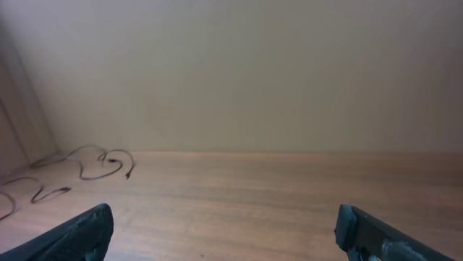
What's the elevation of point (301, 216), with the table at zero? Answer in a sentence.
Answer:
Relative to the table, the height of point (301, 216) is 0.000 metres.
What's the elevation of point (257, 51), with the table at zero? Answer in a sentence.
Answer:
Relative to the table, the height of point (257, 51) is 0.273 metres.
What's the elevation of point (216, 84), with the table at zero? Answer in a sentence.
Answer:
Measured up from the table, point (216, 84) is at 0.203 metres.
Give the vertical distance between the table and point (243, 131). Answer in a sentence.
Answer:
Relative to the table, the height of point (243, 131) is 0.062 metres.
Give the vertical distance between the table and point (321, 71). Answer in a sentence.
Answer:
Point (321, 71) is 0.209 metres above the table.
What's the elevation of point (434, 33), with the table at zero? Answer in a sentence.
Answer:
Relative to the table, the height of point (434, 33) is 0.260 metres.
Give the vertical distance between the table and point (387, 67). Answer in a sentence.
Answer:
Point (387, 67) is 0.202 metres above the table.
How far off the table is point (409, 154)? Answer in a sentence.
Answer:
Point (409, 154) is 0.000 metres above the table.
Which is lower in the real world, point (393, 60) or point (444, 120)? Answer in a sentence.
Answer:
Of point (393, 60) and point (444, 120), point (444, 120) is lower.
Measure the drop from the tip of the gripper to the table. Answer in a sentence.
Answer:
To bring its tips level with the table, the hand must descend 0.238 metres.
